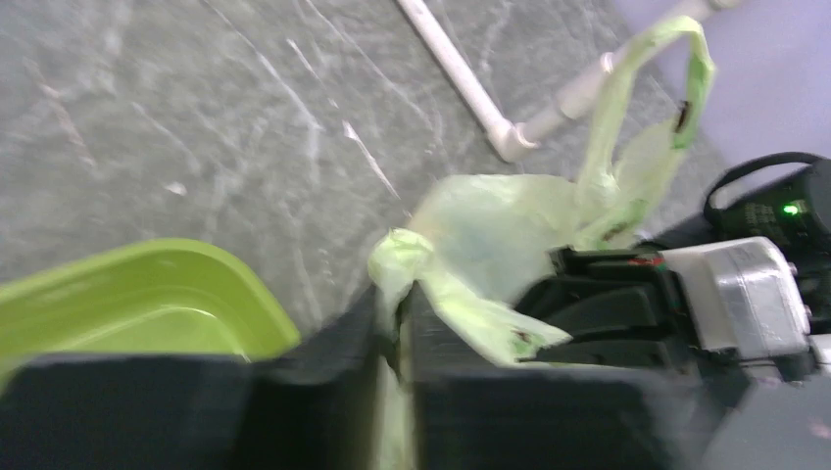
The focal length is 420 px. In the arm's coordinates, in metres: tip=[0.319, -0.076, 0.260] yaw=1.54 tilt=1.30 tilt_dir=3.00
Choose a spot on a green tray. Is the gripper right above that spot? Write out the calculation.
Green tray: pixel (163, 296)
Where the gripper would land: (301, 359)
Offset right in the image: about -0.112 m
Offset up in the image: about 0.040 m
Image right, in the arm's axes = (cos(yaw), sin(yaw)) = (cos(1.54), sin(1.54)) = (0.031, 1.000)
Image up, in the arm's axes = (-sin(yaw), cos(yaw)) = (-1.000, 0.031)
Move = offset right * image right + offset up * image up = -0.112 * (0.031, 1.000) + 0.040 * (-1.000, 0.031) = (-0.043, -0.111) m
New position = tip + move = (0.319, -0.076) + (-0.043, -0.111) = (0.276, -0.187) m
Distance to move = sqrt((-0.043)^2 + (-0.111)^2) = 0.119 m
Lined up (within 0.02 m)? 0.119 >= 0.02, so no
